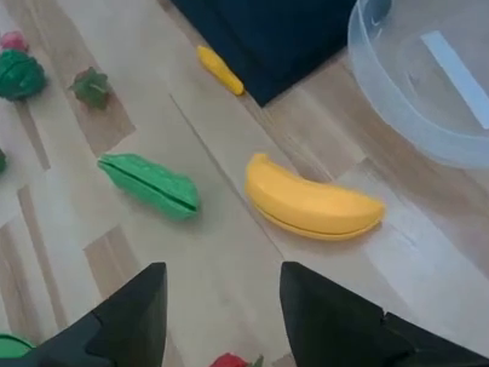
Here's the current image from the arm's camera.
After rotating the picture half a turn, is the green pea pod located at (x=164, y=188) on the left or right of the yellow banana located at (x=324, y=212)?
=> right
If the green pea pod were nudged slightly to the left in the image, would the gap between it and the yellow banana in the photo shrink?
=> no
